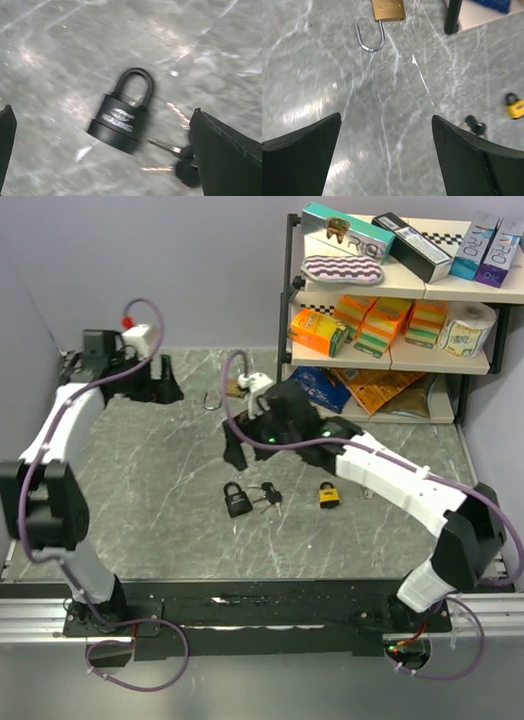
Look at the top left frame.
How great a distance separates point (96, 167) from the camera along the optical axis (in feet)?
1.18

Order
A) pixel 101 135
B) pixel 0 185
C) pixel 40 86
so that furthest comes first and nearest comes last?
pixel 40 86 → pixel 101 135 → pixel 0 185

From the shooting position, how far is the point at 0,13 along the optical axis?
0.39 m

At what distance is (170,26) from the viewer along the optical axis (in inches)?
13.58

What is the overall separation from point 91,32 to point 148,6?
0.238 feet

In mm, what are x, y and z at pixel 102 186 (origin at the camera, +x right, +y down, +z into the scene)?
(-33, 101, 359)

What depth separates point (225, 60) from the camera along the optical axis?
33.4cm

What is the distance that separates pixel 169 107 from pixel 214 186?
8.91 inches

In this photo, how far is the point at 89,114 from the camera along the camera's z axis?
36.2cm

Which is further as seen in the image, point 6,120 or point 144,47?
point 144,47

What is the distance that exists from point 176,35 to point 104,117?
119mm

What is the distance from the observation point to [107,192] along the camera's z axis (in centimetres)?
35.8

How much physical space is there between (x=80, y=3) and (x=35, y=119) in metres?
0.15

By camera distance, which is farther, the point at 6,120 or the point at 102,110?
the point at 102,110

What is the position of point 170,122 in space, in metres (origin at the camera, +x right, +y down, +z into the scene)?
(0.043, 0.027, 0.345)

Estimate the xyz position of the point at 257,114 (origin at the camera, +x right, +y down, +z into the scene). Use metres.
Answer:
(0.129, 0.017, 0.329)

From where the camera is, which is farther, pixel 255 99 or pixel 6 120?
pixel 255 99

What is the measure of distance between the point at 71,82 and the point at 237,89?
0.18 metres

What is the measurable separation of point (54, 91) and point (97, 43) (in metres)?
0.08

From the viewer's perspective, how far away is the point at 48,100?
37.2cm

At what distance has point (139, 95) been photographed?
0.35m

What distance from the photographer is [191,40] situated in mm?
341

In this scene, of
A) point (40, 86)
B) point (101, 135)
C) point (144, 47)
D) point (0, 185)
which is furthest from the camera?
point (40, 86)
